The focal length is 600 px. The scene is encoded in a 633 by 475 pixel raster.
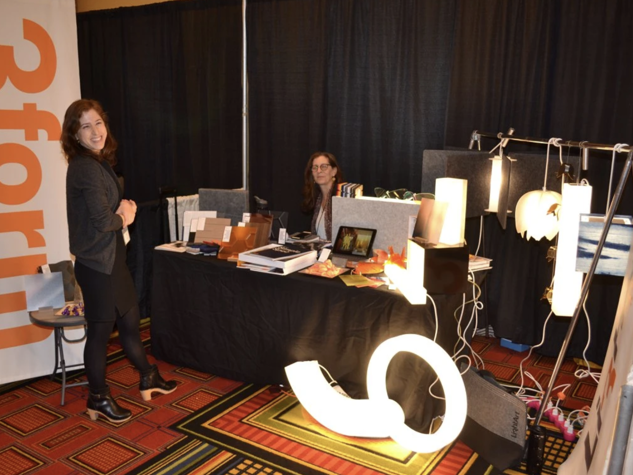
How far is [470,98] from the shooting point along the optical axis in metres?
3.85

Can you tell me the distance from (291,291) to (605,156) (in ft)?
6.44

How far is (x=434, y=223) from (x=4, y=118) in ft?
7.35

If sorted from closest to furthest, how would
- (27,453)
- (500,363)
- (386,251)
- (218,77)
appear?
(27,453) → (386,251) → (500,363) → (218,77)

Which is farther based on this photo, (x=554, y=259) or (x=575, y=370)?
(x=575, y=370)

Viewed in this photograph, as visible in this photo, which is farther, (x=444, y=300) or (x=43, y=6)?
(x=43, y=6)

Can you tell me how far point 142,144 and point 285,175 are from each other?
1.82 metres

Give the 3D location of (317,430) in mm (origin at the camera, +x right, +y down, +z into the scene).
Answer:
(6, 899, 2810)

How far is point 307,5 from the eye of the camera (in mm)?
4426

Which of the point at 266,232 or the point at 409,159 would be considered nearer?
the point at 266,232

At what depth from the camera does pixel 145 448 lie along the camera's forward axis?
2.65 m

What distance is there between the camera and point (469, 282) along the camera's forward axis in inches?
114

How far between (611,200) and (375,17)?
199 cm

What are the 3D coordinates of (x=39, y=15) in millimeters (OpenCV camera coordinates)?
(-1461, -1167, 3128)

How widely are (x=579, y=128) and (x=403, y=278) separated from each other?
169 centimetres

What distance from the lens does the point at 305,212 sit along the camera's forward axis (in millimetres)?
4097

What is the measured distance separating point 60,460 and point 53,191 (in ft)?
4.75

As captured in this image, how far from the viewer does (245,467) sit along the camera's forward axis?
2520 mm

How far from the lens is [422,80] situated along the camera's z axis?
4.07 metres

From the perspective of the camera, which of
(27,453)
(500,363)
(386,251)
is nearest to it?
(27,453)

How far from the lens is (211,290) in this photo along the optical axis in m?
3.27

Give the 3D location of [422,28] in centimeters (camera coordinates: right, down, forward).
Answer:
(71, -139, 403)

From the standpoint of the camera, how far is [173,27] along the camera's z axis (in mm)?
5254
